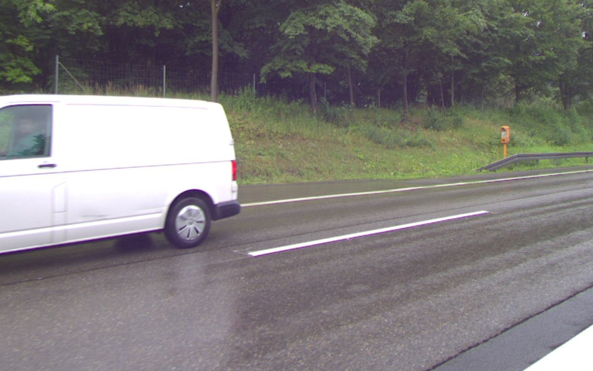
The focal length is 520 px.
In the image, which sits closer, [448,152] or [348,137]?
[348,137]

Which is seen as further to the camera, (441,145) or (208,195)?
(441,145)

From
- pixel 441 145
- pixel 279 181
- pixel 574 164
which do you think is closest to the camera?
pixel 279 181

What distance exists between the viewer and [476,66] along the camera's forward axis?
35.6 metres

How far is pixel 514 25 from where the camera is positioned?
34.6 metres

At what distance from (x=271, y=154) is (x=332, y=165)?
7.72ft

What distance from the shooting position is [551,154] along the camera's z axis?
26.9m

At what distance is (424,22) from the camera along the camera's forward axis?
89.1ft

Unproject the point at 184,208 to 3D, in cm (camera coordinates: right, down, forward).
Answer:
(-148, 29, 684)

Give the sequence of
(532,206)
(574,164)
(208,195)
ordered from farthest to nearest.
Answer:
(574,164) > (532,206) > (208,195)

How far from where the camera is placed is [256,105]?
2319 cm

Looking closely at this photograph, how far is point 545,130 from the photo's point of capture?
111ft

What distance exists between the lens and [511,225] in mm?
8802

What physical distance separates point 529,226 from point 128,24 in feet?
59.5

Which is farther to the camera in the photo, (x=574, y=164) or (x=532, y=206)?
(x=574, y=164)

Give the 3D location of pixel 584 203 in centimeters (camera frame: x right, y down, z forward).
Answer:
(626, 35, 1176)

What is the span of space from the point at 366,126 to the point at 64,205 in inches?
762

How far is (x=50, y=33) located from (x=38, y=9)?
6052 mm

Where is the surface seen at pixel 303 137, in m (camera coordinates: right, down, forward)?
(0.24, -1.78, 20.08)

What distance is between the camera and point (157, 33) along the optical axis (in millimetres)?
23182

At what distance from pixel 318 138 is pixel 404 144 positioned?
5.28 meters

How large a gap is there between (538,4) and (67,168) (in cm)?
3751

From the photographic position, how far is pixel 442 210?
401 inches
